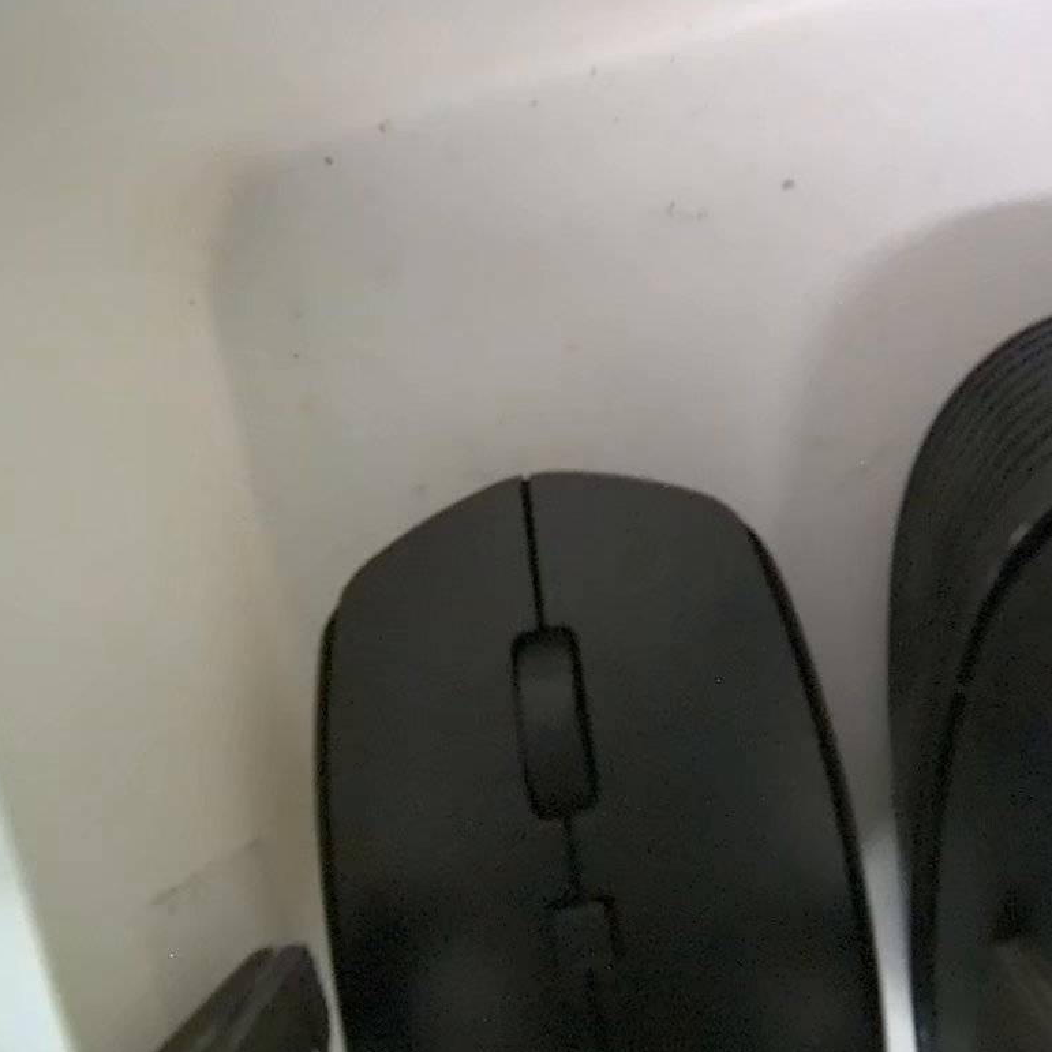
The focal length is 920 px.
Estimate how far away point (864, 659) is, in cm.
11.9
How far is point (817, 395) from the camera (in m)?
0.115
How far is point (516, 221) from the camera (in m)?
0.113
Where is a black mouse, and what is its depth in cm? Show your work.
Pixel: (592, 863)
Edge pixels: (330, 924), (859, 865)
Apparent span = √((859 − 330)² + (924 − 865)²) = 532 px
True span ≈ 5.3 cm
Distance from the camera = focal length × true span / apparent span = 920 × 5.3 / 532 = 9.2 cm
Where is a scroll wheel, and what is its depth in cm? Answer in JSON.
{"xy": [547, 652], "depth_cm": 9.3}
